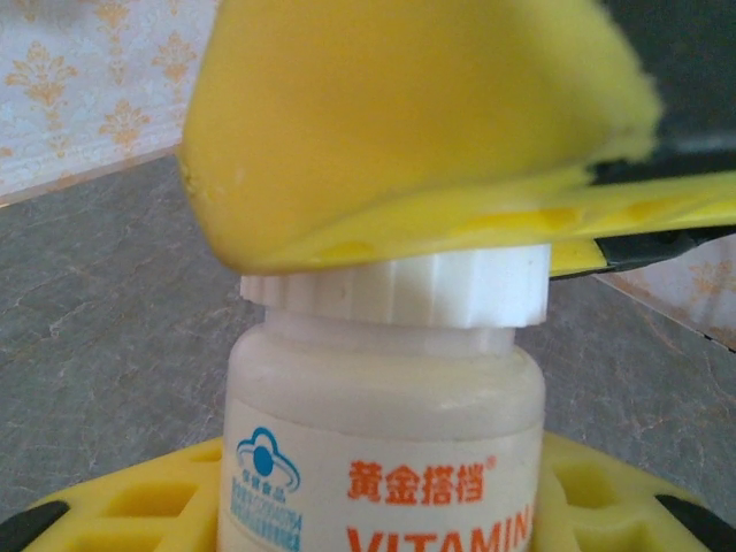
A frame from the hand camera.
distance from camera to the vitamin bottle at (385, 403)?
The depth of the vitamin bottle at (385, 403) is 5.1 centimetres.
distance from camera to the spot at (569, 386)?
The depth of the spot at (569, 386) is 41.7 centimetres.
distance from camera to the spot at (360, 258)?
The depth of the spot at (360, 258) is 4.9 centimetres.
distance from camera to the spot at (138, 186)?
The depth of the spot at (138, 186) is 47.6 centimetres.
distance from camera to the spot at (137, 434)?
The depth of the spot at (137, 434) is 28.9 centimetres.
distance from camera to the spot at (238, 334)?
The depth of the spot at (238, 334) is 36.7 centimetres.
